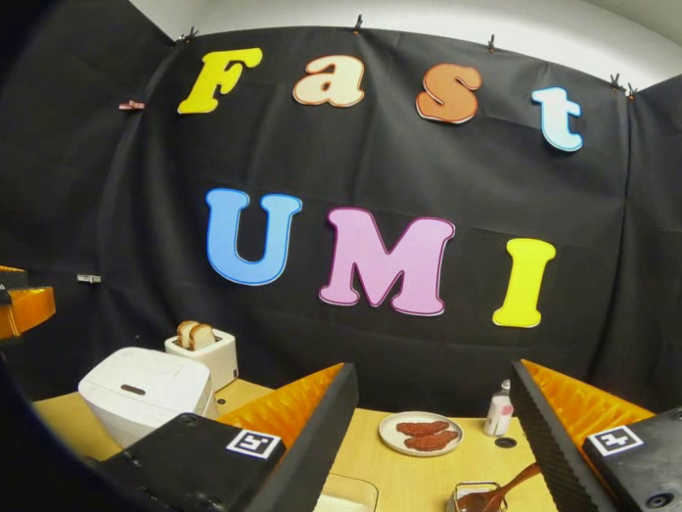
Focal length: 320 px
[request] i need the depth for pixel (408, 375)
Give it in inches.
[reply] The depth is 34.5 inches.
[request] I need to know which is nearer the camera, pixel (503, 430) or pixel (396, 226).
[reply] Looks like pixel (503, 430).
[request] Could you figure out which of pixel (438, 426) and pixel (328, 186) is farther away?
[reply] Pixel (328, 186) lies farther out.
